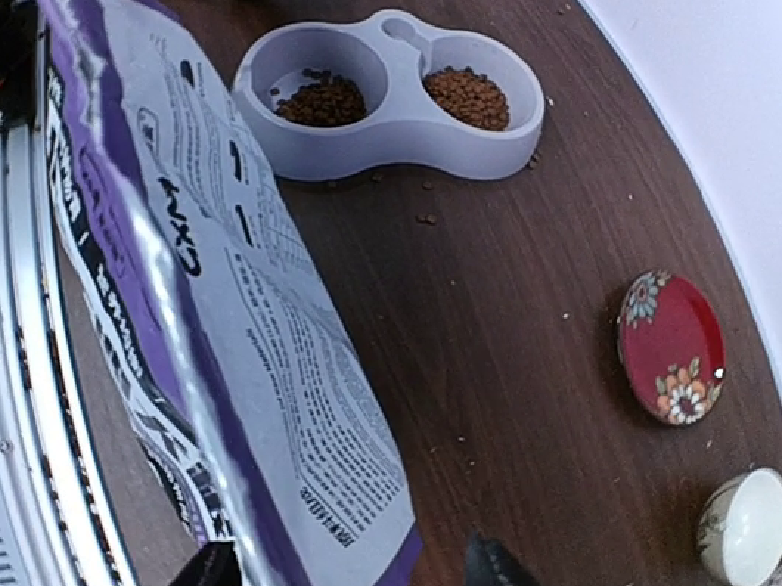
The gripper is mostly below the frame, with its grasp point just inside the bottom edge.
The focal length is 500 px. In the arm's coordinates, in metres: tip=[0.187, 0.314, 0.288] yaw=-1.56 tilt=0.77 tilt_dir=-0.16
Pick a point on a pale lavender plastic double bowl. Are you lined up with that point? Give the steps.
Pale lavender plastic double bowl: pixel (387, 50)
Where the gripper would land if lowered vertically: (332, 544)
Gap right in the picture ≈ 0.075 m
Gap up in the picture ≈ 0.375 m
Picture right, in the arm's axes = (cos(yaw), sin(yaw)) = (cos(-1.56), sin(-1.56)) = (0.011, -1.000)
Picture up, in the arm's axes = (-sin(yaw), cos(yaw)) = (1.000, 0.011)
Move = gap right · picture right + gap up · picture up = 0.075 · (0.011, -1.000) + 0.375 · (1.000, 0.011) = (0.376, -0.071) m
Goal = tip + move = (0.187, 0.314) + (0.376, -0.071) = (0.563, 0.243) m
Length of the move = √(0.376² + (-0.071)²) = 0.383 m
Lined up (within 0.02 m)? 0.383 ≥ 0.02, so no
